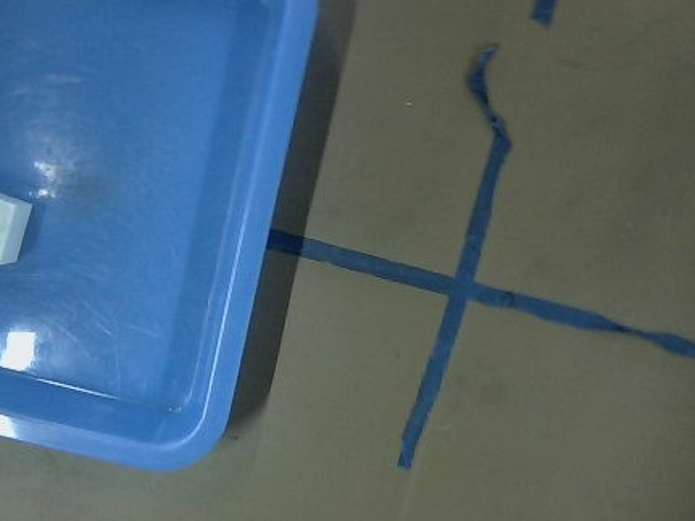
I want to know how far point (684, 329) is from the camera.
Options: 8 inches | 15 inches
15 inches
I want to know how far point (45, 352) is from the camera.
Options: 16 inches | 33 inches
16 inches
I want to know how far point (505, 462) is from the camera.
Options: 8 inches | 32 inches | 15 inches
15 inches
I want to know how far point (360, 263) is from the camera.
Options: 15 inches | 6 inches | 9 inches
15 inches
I want to know how far point (541, 166) is from the camera.
Options: 8 inches | 15 inches
15 inches
I want to know how far point (486, 183) is from the camera.
Options: 24 inches | 15 inches
15 inches
If I'm looking through this camera, how far away is point (273, 125)?
Options: 6 inches | 30 inches | 14 inches
14 inches
Checking: how far is point (541, 166) from point (684, 329)?
Options: 1 inch | 2 inches | 4 inches
4 inches
